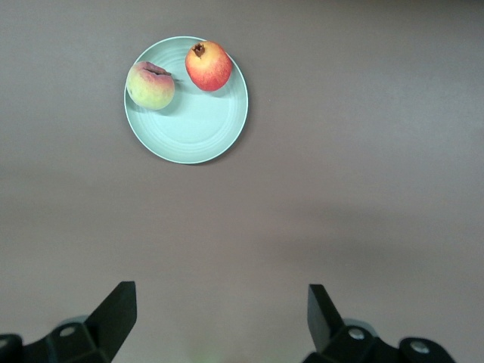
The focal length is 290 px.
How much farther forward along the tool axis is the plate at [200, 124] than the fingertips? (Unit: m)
0.412 metres.

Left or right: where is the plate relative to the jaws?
Left.

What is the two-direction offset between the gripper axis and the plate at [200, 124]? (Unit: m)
0.068 metres left, 0.124 metres up.

